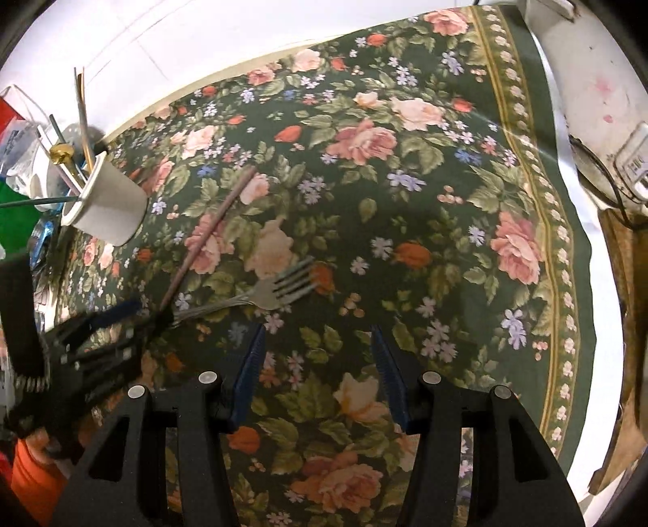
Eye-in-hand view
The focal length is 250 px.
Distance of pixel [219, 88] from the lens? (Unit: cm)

28 centimetres.

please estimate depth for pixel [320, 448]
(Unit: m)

0.14 metres.

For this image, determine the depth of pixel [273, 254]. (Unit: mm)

184 millimetres.

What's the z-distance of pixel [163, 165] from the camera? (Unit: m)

0.27 metres.

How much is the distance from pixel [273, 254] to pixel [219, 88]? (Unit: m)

0.30 metres.

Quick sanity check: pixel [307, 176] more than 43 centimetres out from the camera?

No.

